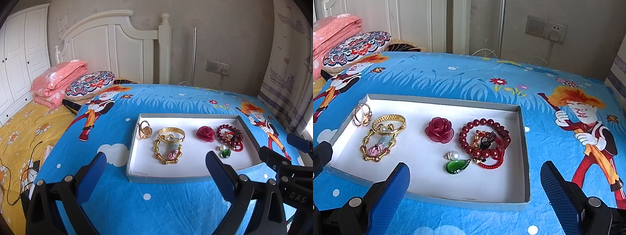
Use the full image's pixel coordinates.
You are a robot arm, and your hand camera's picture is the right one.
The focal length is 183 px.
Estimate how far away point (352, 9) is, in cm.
95.7
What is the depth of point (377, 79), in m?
0.412
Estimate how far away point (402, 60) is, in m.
0.483
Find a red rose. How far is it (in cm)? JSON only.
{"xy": [439, 129], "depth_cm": 26.8}
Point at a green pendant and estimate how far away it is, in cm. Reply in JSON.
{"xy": [456, 166], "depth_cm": 23.9}
